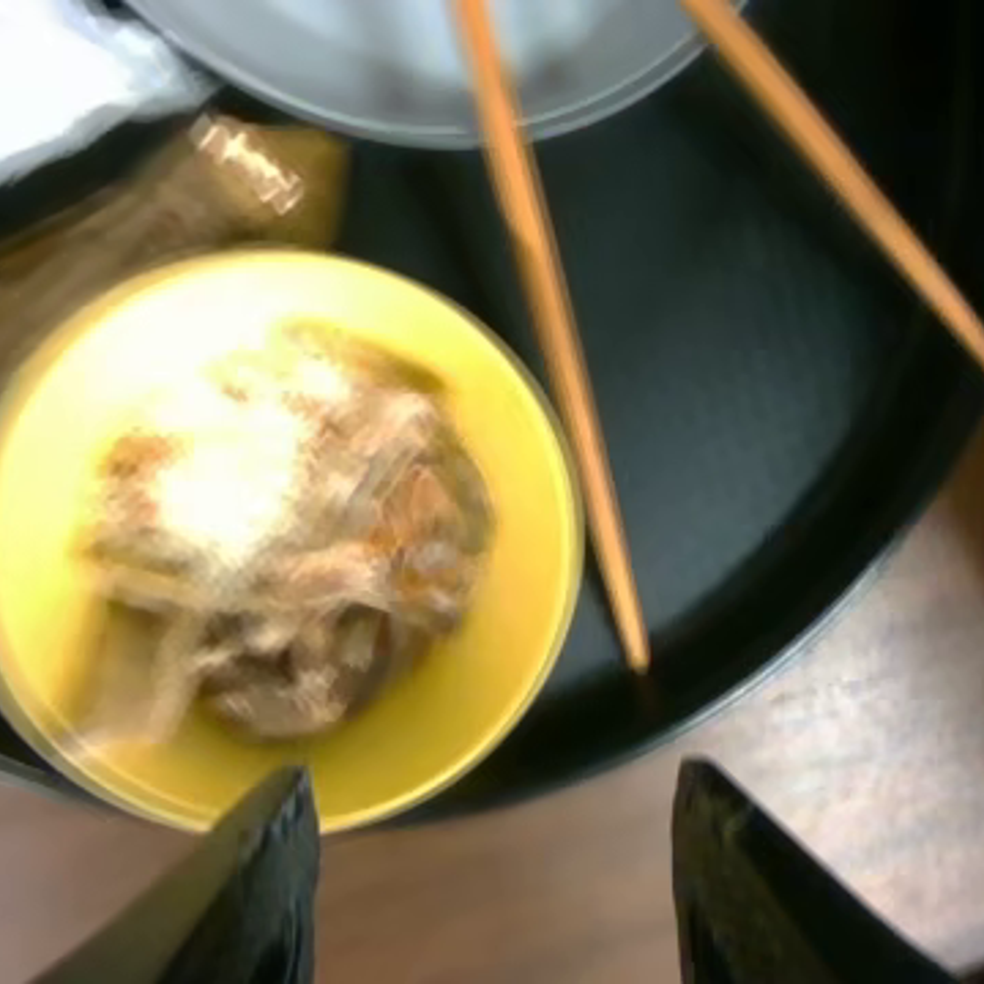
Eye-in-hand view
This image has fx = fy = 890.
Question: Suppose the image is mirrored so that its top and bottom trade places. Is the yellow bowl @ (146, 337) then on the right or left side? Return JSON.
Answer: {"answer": "left"}

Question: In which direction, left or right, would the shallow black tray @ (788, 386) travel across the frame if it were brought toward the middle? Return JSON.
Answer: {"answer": "left"}

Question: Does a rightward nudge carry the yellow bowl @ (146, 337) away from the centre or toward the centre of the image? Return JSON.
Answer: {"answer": "toward the centre"}

